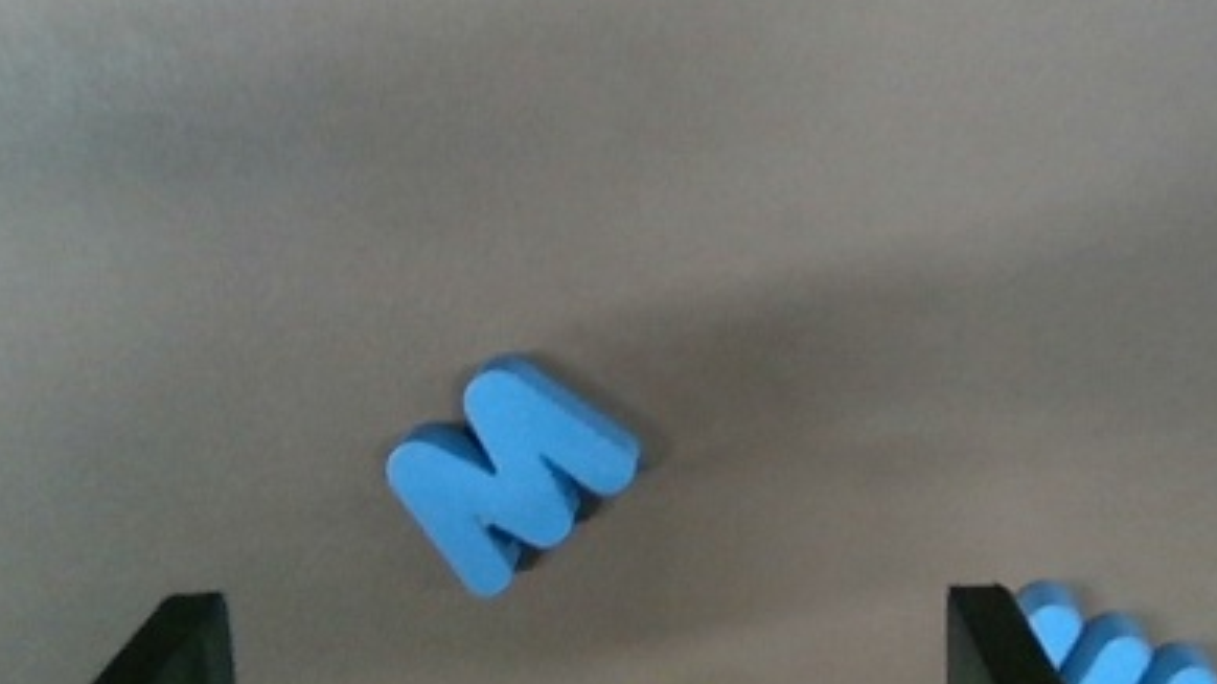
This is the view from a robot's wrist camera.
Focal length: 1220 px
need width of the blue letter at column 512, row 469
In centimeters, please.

3.7 centimeters

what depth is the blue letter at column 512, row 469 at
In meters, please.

0.209 meters

